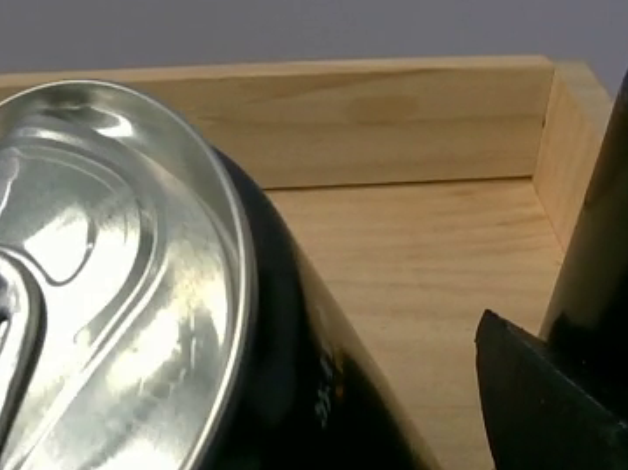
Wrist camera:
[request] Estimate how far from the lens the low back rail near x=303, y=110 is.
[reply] 27 centimeters from the camera.
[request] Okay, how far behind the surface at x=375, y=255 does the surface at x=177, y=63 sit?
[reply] The surface at x=177, y=63 is 19 centimeters farther back.
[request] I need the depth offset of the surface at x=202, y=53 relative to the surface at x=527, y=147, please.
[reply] 16 centimeters farther.
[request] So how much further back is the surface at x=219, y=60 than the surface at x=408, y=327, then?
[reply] 22 centimeters more distance.
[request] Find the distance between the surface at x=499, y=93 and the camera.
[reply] Looks like 28 centimeters.
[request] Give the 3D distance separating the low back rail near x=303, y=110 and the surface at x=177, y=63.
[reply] Approximately 21 centimeters.
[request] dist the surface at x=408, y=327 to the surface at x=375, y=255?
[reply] Best guess: 4 centimeters.
